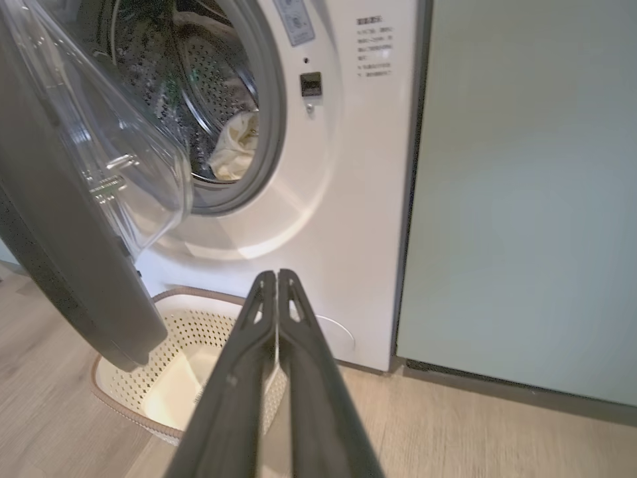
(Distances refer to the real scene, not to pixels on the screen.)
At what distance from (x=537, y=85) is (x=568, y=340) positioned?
304 mm

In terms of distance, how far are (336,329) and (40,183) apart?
45.9 centimetres

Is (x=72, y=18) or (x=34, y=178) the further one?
(x=72, y=18)

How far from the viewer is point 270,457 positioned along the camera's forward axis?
48.5cm

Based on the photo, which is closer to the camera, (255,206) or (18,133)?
(18,133)

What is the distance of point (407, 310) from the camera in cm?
45.4

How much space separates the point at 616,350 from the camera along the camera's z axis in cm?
40.3

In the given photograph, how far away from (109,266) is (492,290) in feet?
1.286

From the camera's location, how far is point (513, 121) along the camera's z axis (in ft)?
0.944

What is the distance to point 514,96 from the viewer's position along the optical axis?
27.6 cm

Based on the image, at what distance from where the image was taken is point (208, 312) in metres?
0.591

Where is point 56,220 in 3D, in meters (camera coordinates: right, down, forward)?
(-0.121, -0.009, 0.134)

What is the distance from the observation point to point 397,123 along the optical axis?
0.308m

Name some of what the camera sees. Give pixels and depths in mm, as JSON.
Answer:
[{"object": "washing machine", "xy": [346, 198], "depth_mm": 373}]

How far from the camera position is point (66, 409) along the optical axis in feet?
1.829

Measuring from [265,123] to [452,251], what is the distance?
0.253 m

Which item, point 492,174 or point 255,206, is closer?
point 492,174

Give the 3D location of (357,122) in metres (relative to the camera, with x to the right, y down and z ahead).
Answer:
(0.036, -0.112, 0.317)
